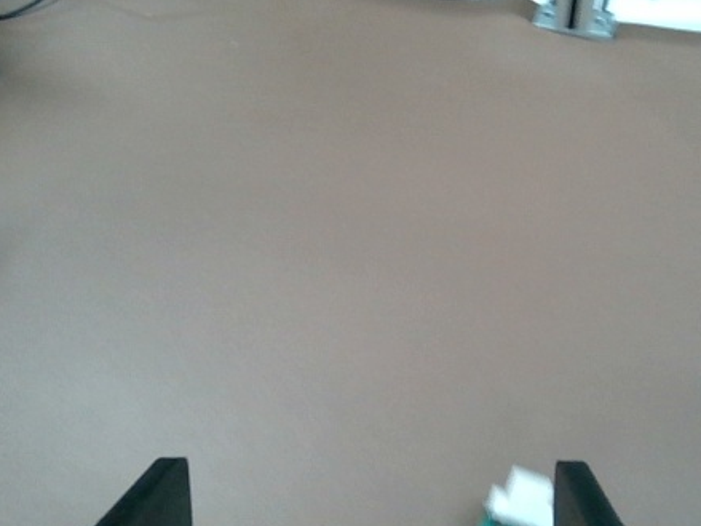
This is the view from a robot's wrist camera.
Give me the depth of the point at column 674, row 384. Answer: ~40.7 cm
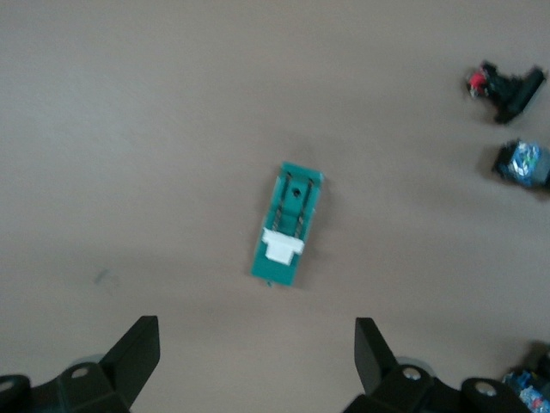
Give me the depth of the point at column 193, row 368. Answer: ~35.9 cm
